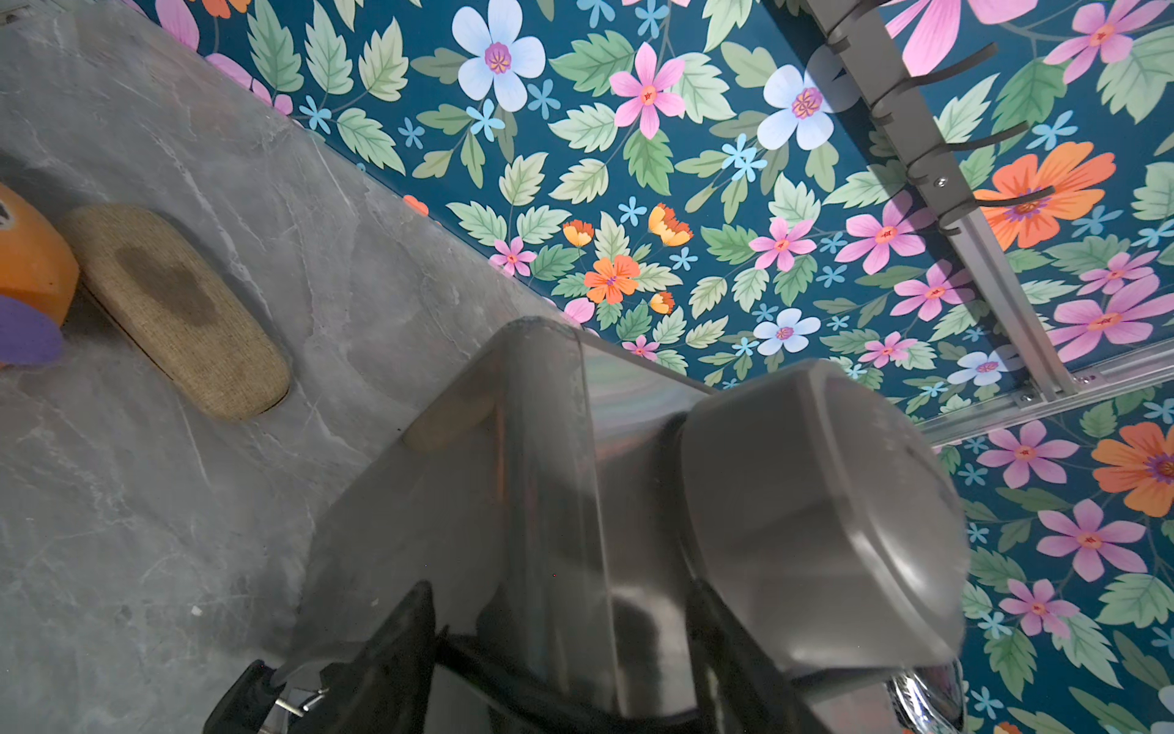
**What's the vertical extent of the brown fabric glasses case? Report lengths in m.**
roughly 0.039 meters

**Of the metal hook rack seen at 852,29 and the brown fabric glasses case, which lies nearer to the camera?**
the brown fabric glasses case

